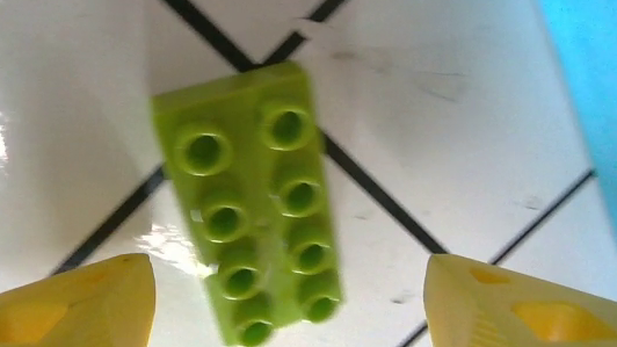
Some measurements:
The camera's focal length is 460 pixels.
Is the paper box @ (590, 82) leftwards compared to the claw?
no
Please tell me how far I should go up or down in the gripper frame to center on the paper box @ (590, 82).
Move the gripper 2.8 cm up.
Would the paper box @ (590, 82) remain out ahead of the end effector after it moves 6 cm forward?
no
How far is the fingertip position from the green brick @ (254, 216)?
1.4 cm, roughly.
